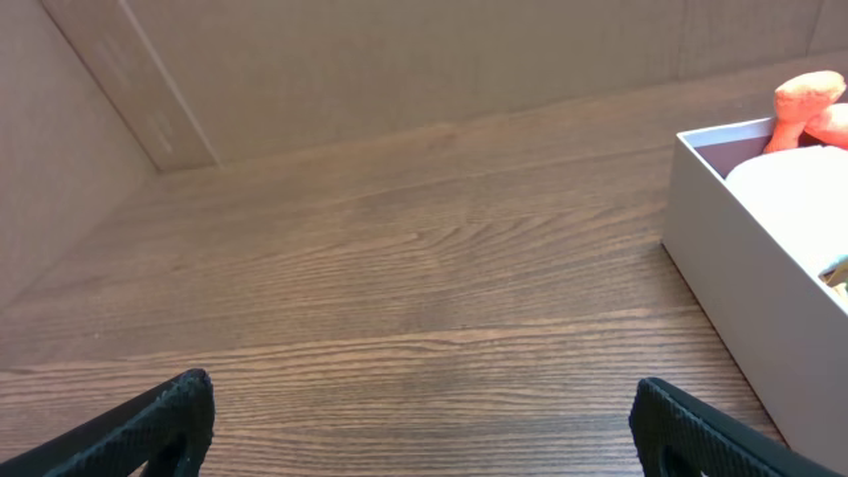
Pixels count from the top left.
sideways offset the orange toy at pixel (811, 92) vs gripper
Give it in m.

right: 0.215 m

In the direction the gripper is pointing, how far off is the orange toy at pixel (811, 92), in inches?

7.0 in

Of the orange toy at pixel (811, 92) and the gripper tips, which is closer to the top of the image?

the orange toy at pixel (811, 92)

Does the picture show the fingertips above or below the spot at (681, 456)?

above

